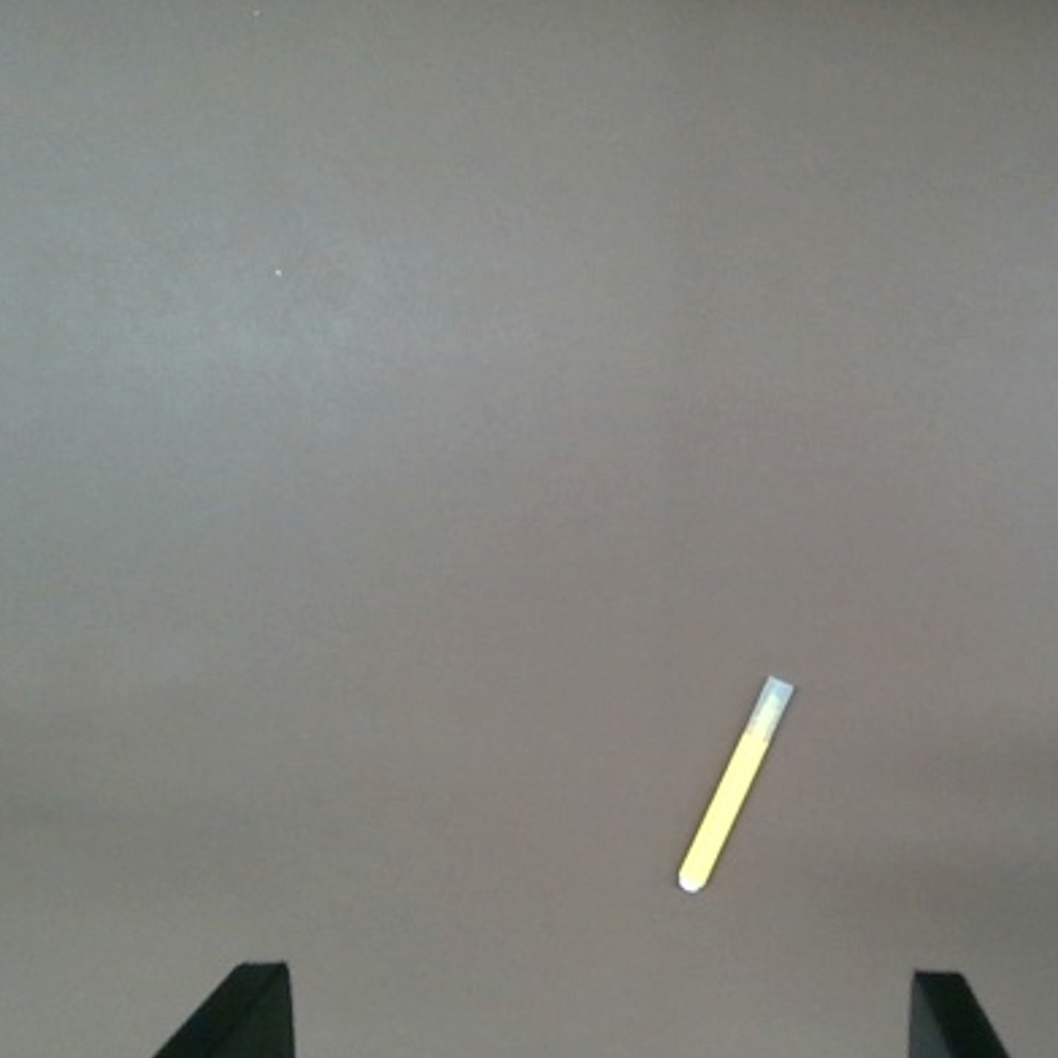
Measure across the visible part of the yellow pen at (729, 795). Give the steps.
Actual span: about 13.5 cm
Opposite edges: (686, 891), (783, 680)
Span in pixels = sqrt((783 - 686)^2 + (891 - 680)^2) = 232 px
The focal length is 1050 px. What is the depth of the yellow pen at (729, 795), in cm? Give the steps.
Depth = focal length * actual span / span in pixels = 1050 * 13.5 / 232 = 61.1 cm
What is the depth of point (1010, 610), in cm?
58.5
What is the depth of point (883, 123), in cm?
55.3
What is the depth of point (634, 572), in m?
0.585
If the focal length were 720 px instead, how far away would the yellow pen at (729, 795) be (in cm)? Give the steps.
Depth = focal length * actual span / span in pixels = 720 * 13.5 / 232 = 41.9 cm
